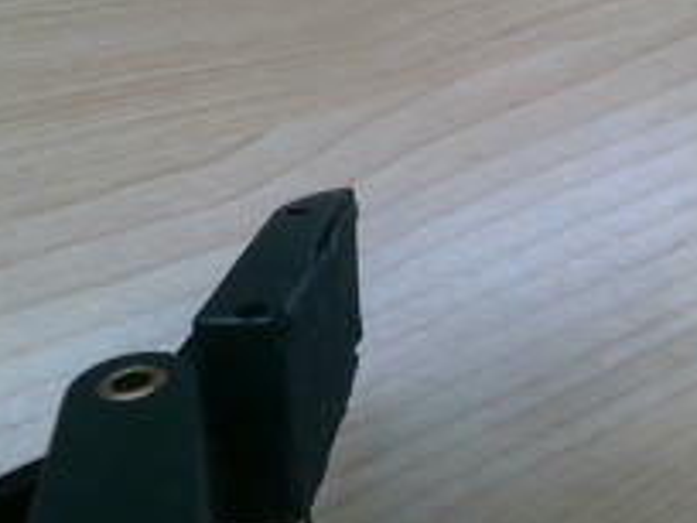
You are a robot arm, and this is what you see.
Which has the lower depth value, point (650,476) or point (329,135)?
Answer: Point (650,476).
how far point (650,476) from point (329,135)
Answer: 87 millimetres.
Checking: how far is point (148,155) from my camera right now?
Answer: 148 millimetres.
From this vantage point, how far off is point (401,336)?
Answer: 129 millimetres.
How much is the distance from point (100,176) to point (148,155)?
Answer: 9 millimetres.
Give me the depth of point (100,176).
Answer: 146 millimetres.
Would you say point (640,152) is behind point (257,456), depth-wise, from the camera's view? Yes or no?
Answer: Yes.
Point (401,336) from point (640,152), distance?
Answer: 65 millimetres.
